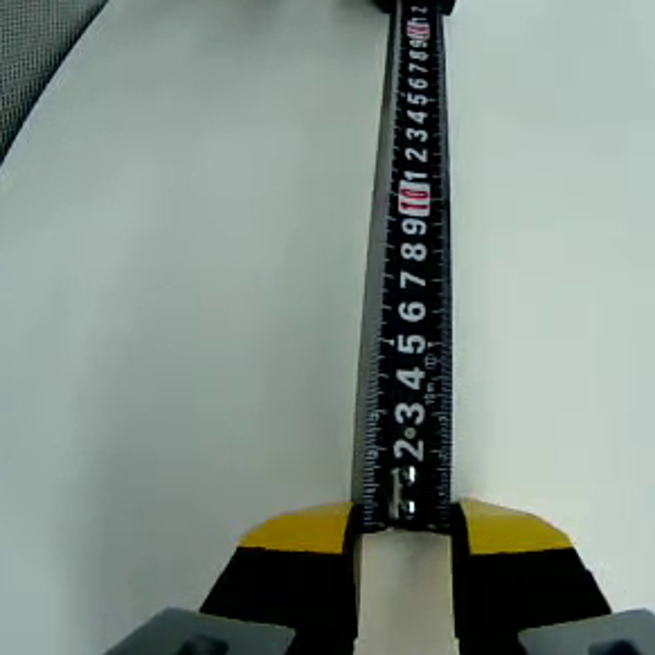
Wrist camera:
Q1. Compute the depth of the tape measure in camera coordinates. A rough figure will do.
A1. Close to 11 centimetres.

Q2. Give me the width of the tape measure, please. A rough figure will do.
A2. Around 2 centimetres, I'd say.

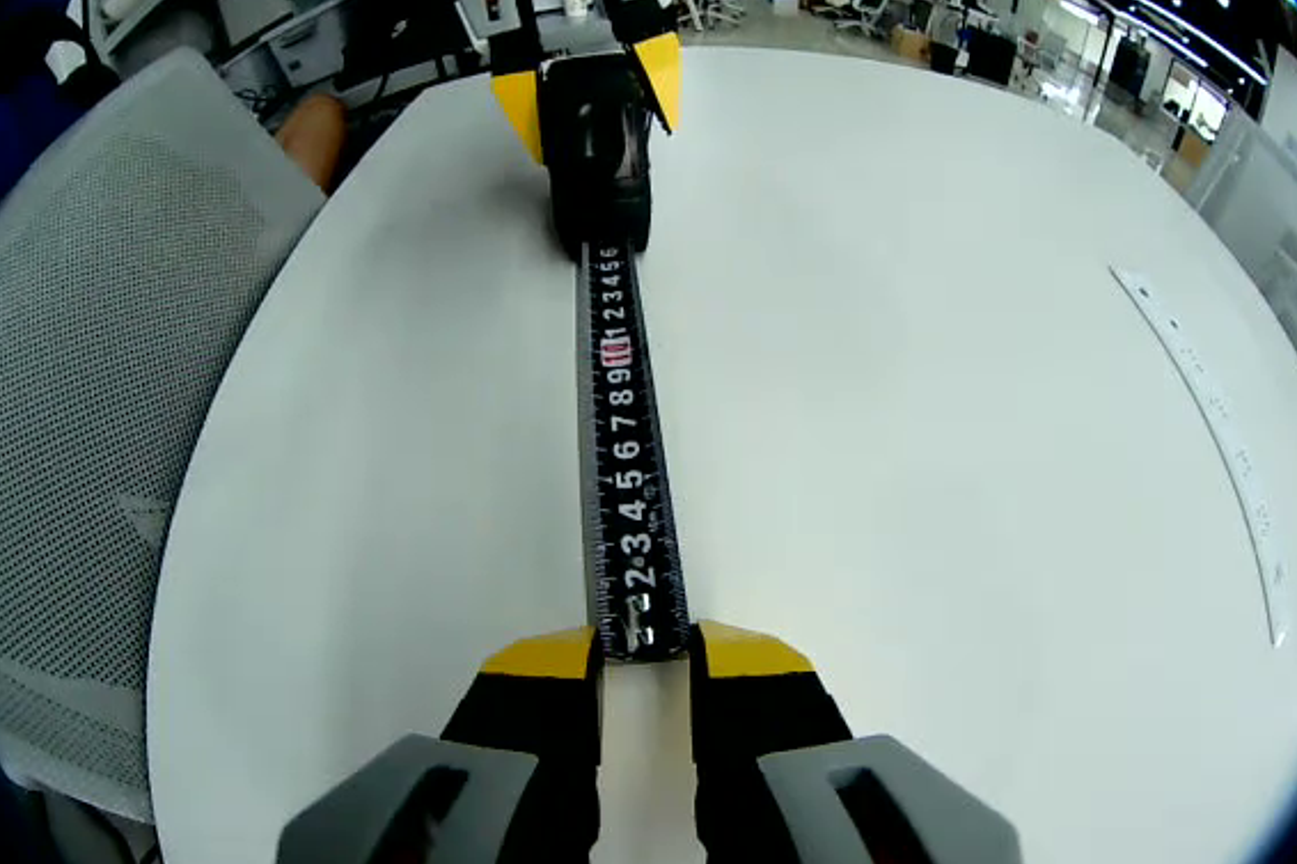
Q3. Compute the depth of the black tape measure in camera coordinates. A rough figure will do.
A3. Close to 11 centimetres.

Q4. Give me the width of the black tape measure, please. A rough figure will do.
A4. Around 2 centimetres, I'd say.

